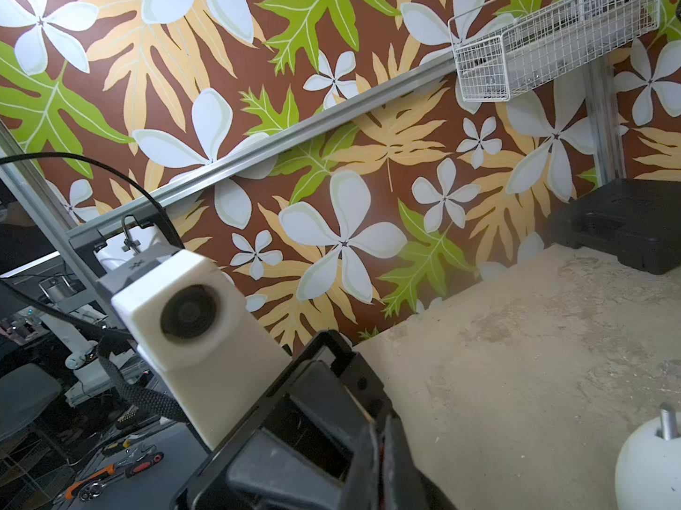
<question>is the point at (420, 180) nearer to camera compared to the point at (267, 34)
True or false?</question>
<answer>False.</answer>
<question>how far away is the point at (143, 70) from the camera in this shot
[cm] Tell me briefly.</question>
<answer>55.7 centimeters.</answer>
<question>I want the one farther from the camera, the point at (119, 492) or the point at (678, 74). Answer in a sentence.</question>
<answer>The point at (119, 492), it's more distant.</answer>
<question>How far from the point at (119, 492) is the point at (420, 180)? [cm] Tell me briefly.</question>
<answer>Roughly 79.2 centimeters.</answer>
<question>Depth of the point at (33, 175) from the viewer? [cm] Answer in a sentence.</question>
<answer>It's about 57.6 centimeters away.</answer>
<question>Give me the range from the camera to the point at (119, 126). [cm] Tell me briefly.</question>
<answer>About 57.7 centimeters.</answer>
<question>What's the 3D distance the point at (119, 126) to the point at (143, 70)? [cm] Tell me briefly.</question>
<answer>Just about 9.6 centimeters.</answer>
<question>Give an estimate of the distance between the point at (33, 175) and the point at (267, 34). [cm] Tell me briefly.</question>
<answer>Around 43.6 centimeters, point to point.</answer>
